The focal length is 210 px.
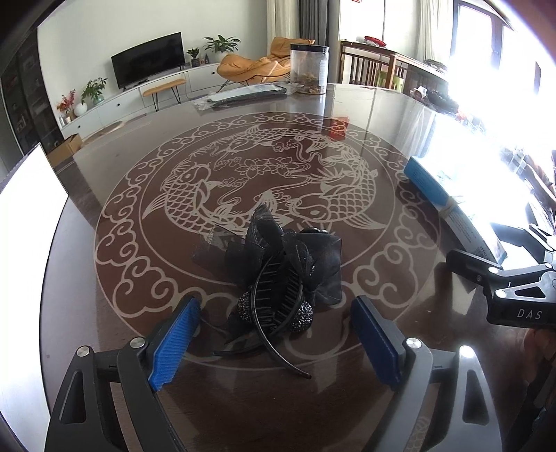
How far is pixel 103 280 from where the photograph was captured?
0.420ft

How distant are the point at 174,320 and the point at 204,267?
0.167ft

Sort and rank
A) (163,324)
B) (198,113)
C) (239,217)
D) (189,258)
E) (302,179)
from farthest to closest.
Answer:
(198,113)
(302,179)
(239,217)
(189,258)
(163,324)

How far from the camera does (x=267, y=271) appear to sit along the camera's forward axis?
0.352 feet

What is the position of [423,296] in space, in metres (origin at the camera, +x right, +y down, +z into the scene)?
(0.105, 0.038, 0.117)

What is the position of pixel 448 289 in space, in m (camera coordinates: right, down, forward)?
(0.134, 0.037, 0.118)

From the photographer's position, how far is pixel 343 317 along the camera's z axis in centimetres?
11.4

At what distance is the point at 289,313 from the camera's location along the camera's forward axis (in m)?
0.098

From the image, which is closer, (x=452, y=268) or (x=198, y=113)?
(x=452, y=268)

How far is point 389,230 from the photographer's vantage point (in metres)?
0.152

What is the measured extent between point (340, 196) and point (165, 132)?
0.938 feet

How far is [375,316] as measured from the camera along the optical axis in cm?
8.7

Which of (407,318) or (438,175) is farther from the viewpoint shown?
(438,175)

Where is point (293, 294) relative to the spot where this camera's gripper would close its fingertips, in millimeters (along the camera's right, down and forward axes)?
(11, -9, -29)

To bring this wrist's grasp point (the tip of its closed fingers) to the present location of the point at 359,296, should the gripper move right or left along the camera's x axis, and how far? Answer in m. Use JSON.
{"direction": "right", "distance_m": 0.048}

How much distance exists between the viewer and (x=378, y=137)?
0.253m

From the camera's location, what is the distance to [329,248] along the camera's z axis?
10.6cm

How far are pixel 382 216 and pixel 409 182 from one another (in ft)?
0.255

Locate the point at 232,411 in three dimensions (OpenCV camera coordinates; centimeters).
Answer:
(-2.1, 8.9, 8.3)

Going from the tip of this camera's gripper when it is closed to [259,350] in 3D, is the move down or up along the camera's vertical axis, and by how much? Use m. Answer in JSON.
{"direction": "down", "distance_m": 0.024}

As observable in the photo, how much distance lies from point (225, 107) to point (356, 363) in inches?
16.16

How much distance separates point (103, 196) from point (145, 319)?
0.576 ft

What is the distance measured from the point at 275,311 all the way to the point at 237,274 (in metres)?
0.029

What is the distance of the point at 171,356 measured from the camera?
0.241 ft

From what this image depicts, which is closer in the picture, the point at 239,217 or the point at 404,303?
the point at 404,303

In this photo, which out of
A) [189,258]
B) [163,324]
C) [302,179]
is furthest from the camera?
[302,179]

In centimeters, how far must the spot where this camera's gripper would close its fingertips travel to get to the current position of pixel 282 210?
6.8
